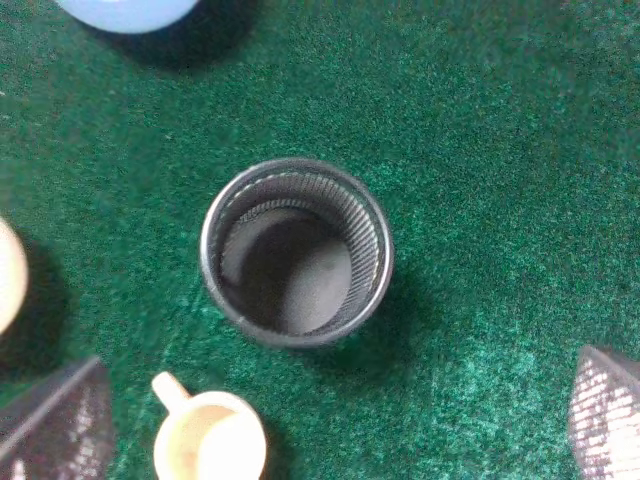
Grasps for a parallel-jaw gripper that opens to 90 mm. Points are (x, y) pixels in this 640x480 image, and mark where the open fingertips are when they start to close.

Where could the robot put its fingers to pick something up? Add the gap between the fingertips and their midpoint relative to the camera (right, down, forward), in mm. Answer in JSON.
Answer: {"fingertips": [[196, 204], [247, 233]], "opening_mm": 30, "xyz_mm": [-52, -11, 316]}

